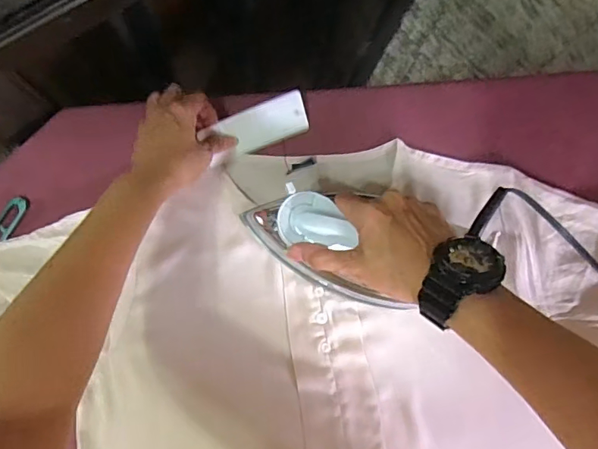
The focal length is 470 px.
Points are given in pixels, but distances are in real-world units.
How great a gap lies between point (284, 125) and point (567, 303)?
36.1cm

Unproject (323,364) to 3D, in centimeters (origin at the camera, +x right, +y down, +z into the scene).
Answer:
(2.5, 14.9, 50.8)

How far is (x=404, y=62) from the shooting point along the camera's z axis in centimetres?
110.0

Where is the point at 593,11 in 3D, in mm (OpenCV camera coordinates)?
(403, -292, 681)

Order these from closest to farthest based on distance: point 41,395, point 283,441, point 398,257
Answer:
point 41,395 → point 398,257 → point 283,441

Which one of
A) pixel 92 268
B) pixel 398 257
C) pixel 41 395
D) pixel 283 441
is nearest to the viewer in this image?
pixel 41 395

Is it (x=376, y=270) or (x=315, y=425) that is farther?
(x=315, y=425)

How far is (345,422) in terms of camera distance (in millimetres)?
506

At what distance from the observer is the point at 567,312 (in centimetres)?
53.4

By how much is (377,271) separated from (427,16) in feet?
2.390

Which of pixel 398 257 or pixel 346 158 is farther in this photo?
pixel 346 158

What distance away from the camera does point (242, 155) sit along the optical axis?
1.731 ft

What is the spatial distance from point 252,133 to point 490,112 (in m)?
0.271

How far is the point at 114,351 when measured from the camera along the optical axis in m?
0.501

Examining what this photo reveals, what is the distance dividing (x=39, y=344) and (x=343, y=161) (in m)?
0.359

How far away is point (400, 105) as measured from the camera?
21.16 inches

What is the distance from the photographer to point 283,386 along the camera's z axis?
0.507 m

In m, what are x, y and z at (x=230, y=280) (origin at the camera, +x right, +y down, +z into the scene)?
(-0.076, 0.062, 0.519)

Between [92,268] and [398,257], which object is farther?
[398,257]

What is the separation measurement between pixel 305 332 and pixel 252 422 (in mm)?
111

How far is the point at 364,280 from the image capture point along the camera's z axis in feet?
1.275

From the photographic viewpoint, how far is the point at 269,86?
868 millimetres

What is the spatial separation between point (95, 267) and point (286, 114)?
0.274 meters
